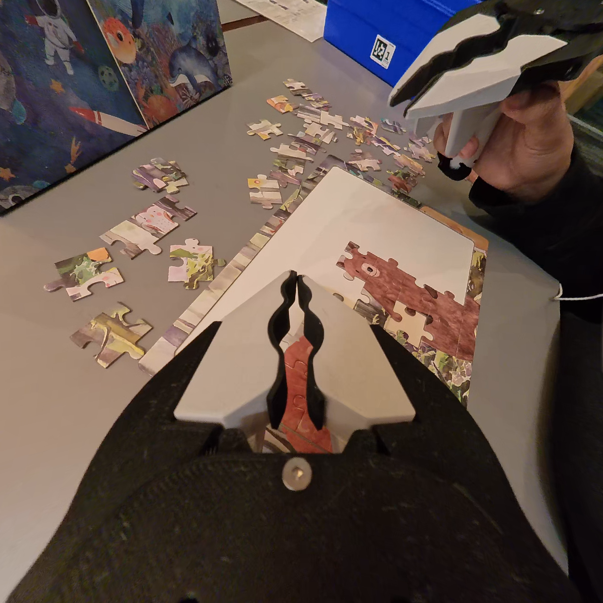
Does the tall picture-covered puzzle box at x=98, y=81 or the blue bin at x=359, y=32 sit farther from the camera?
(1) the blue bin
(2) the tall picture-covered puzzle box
(1)
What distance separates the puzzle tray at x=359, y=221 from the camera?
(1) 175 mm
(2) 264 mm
(2)
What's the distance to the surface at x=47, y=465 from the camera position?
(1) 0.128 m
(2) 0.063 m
(1)
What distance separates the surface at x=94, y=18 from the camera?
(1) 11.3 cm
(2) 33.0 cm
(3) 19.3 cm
(3)
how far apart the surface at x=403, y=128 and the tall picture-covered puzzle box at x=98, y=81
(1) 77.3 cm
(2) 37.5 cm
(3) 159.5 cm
(2)
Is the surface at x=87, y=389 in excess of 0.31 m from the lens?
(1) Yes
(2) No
(2)
